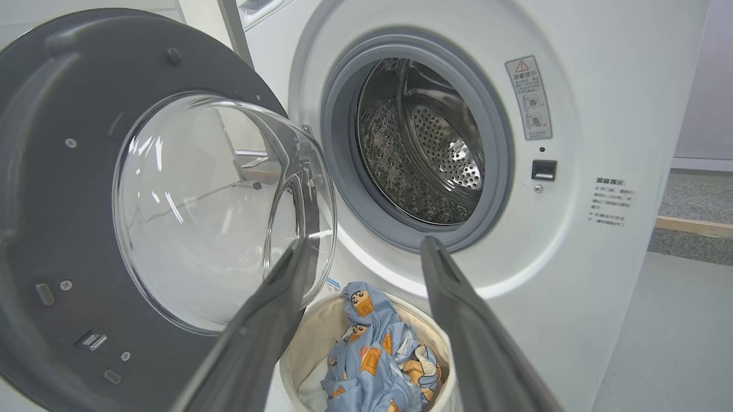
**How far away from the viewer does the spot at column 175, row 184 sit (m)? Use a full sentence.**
In this image, the depth of the spot at column 175, row 184 is roughly 0.271 metres.

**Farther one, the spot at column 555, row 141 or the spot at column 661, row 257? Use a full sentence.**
Measured from the camera, the farther of the spot at column 555, row 141 and the spot at column 661, row 257 is the spot at column 661, row 257.

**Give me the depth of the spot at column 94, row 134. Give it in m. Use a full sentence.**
The spot at column 94, row 134 has a depth from the camera of 0.205 metres.

